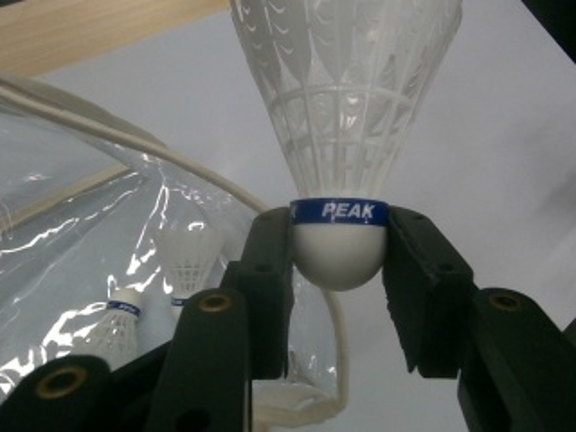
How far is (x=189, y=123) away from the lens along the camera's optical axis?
0.384m

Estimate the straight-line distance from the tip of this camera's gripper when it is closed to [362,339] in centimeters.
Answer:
27.7

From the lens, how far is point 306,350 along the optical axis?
0.348 meters

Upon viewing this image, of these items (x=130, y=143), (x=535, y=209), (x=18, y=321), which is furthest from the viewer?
(x=535, y=209)

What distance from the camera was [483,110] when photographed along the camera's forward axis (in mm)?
470

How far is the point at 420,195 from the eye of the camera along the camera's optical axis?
0.419 metres

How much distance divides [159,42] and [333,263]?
0.385 metres

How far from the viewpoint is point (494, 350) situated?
0.197 ft

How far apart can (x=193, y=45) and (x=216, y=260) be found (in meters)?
0.226

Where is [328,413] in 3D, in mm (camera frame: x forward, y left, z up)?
(137, -14, -70)

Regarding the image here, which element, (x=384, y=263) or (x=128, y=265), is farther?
(x=128, y=265)

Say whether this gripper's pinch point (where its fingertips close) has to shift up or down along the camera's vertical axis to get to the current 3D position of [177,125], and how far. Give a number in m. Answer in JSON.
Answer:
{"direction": "up", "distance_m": 0.095}

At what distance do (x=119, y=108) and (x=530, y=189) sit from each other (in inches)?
18.10

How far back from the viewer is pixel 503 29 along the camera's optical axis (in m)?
0.515

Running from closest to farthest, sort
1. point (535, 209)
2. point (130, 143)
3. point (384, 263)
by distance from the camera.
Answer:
1. point (384, 263)
2. point (130, 143)
3. point (535, 209)

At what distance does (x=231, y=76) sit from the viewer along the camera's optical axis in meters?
0.408

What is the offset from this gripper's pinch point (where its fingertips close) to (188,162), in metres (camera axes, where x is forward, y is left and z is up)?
(0.046, 0.054, 0.029)

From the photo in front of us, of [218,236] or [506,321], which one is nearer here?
[506,321]

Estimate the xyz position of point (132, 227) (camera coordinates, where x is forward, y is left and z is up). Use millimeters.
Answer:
(347, 136, -10)

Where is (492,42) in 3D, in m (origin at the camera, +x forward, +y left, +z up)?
(0.504, -0.271, 0.230)

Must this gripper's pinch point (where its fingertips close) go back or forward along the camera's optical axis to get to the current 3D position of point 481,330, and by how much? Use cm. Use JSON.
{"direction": "back", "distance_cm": 4.7}

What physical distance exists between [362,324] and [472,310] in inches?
12.18

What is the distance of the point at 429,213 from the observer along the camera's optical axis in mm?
415

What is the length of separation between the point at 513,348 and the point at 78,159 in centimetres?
37.3

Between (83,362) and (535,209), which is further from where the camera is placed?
(535,209)

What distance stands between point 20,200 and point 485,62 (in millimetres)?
537

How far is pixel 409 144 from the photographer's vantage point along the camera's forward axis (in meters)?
0.434
